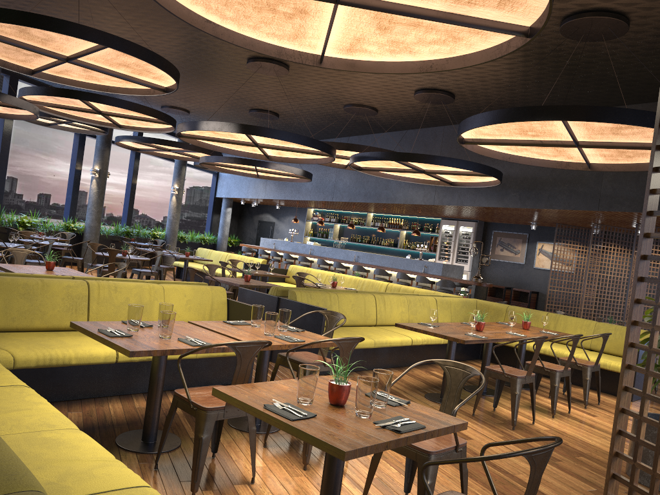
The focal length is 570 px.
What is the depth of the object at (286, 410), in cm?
258.9
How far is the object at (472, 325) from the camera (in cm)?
625.4
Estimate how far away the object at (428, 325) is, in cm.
647.4
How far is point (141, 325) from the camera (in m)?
4.151
